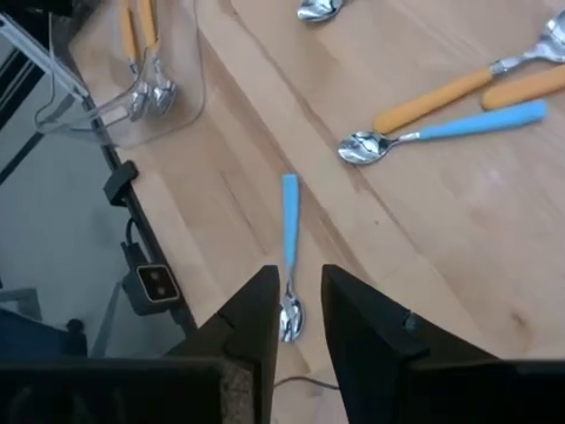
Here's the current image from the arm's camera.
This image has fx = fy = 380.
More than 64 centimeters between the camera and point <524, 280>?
No
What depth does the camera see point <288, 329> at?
34.9 centimeters
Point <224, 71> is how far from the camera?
43.1 centimeters
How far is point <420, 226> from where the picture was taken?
32.3 centimeters
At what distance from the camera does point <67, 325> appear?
164.7 centimeters
